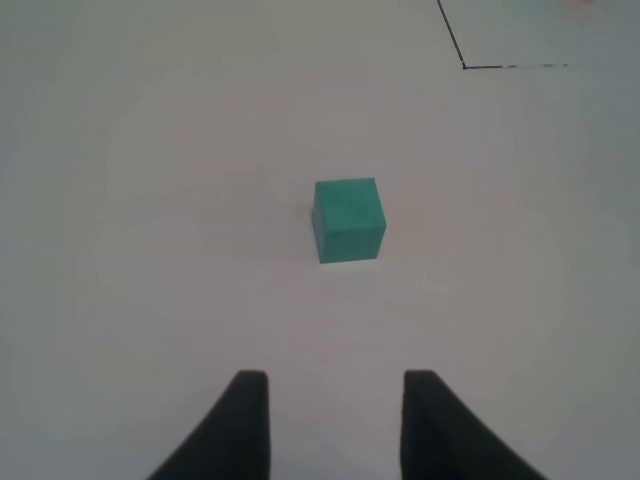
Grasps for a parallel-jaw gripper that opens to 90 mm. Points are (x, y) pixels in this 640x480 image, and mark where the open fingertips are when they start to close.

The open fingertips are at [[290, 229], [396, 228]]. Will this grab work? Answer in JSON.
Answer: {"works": true}

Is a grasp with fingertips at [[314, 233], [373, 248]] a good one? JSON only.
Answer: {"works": false, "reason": "finger_hits_object"}

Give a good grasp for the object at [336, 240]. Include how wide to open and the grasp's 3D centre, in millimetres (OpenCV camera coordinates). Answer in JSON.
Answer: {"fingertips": [[300, 234], [389, 227]], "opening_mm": 61, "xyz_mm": [13, -8, 404]}

